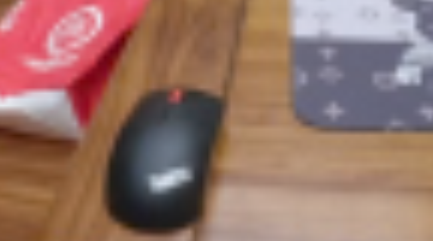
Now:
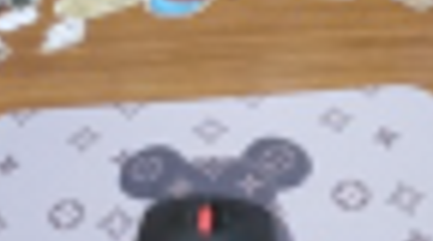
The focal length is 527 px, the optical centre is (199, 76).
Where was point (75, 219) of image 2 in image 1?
[375, 16]
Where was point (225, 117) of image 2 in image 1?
out of view
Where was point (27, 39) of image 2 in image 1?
out of view
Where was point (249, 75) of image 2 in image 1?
out of view
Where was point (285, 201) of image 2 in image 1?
out of view
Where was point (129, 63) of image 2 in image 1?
out of view
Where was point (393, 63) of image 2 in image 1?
out of view
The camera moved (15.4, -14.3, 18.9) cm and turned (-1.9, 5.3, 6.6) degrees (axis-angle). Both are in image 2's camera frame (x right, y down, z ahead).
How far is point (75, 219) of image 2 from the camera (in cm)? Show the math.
In image 1: (375, 16)
Lens distortion: too large to triangulate
Depth ≈ 23.2 cm
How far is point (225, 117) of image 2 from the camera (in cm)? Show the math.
In image 1: out of view, so can't triangulate
Depth ≈ 27.4 cm
